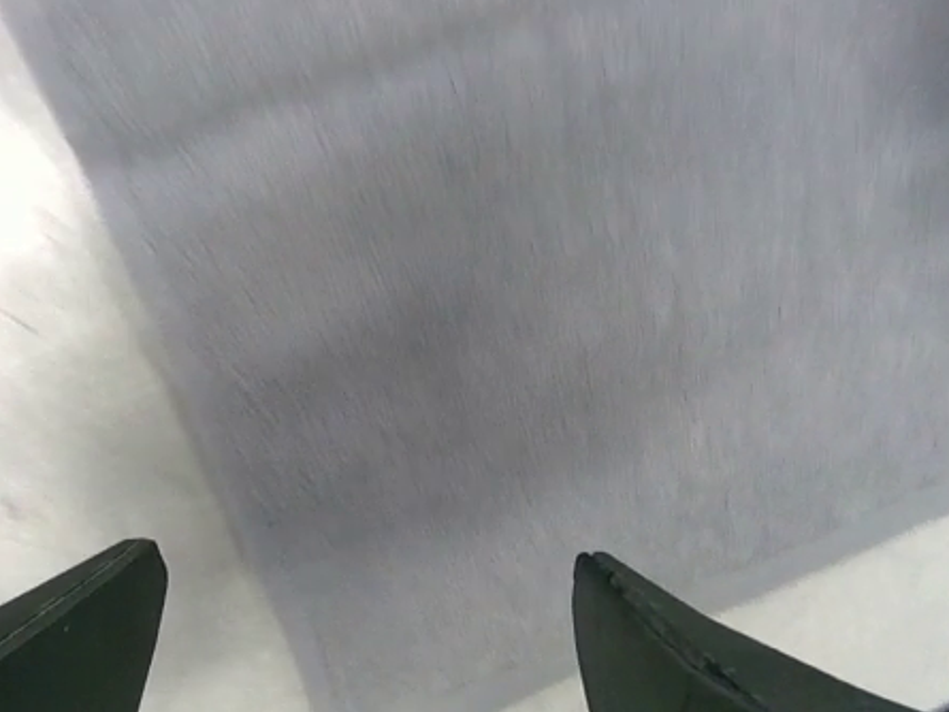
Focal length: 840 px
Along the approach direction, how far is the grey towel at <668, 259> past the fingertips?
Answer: 3.3 inches
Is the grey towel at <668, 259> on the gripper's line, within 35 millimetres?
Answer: No
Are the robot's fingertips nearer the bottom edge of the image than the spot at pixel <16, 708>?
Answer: No
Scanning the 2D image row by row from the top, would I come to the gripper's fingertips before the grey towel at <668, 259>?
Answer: No
